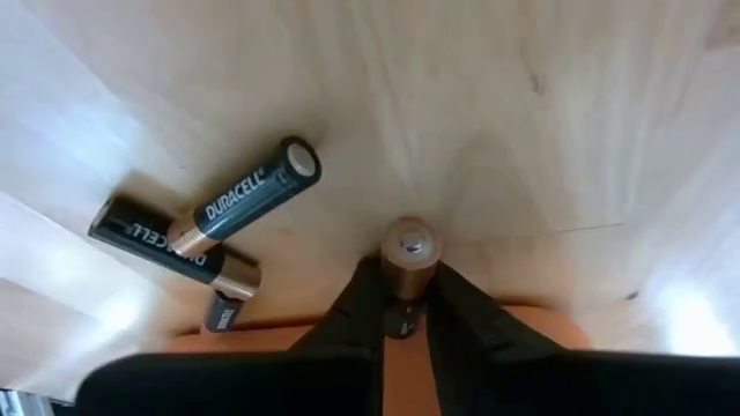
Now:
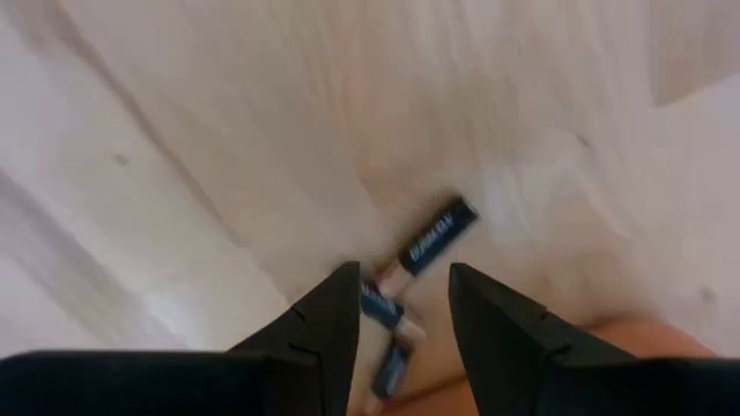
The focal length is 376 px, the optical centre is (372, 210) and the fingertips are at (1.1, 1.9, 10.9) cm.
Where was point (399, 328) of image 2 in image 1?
[218, 278]
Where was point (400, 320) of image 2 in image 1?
[221, 269]
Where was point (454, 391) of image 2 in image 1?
[297, 331]
